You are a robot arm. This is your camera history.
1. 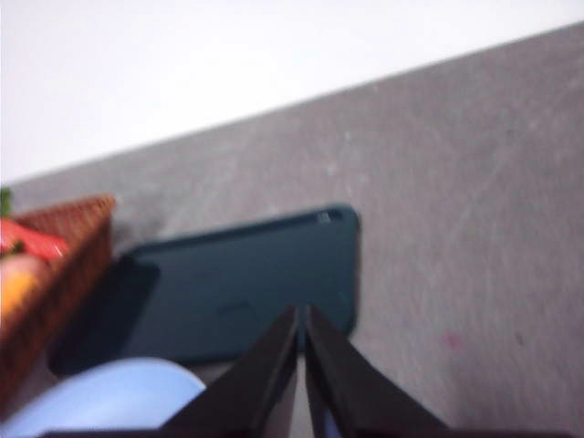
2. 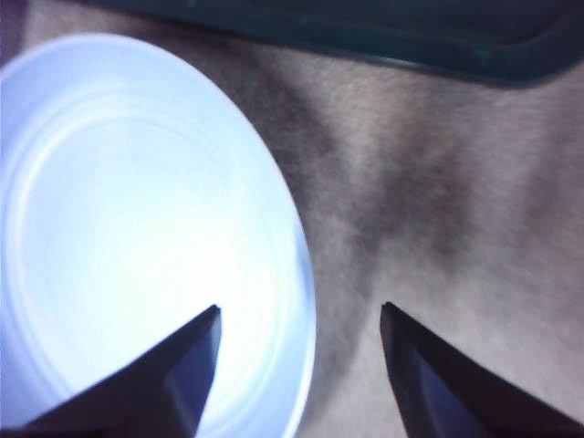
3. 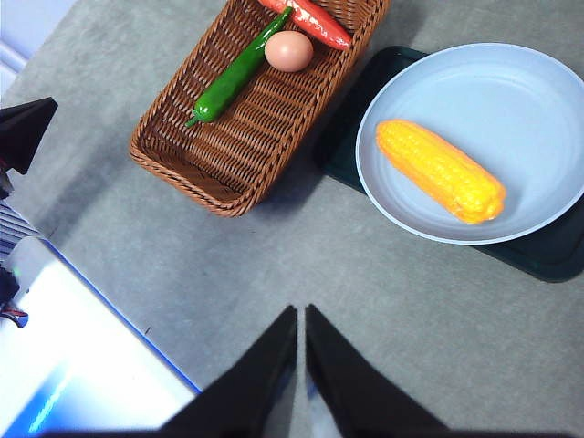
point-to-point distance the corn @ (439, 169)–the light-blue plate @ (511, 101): 11.3cm
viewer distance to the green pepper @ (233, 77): 48.3cm
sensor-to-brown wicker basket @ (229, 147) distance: 48.1cm
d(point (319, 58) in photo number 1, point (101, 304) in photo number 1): 51.0cm
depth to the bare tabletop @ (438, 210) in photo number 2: 14.0cm
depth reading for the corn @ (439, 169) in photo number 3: 33.9cm
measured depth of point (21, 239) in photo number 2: 20.3cm
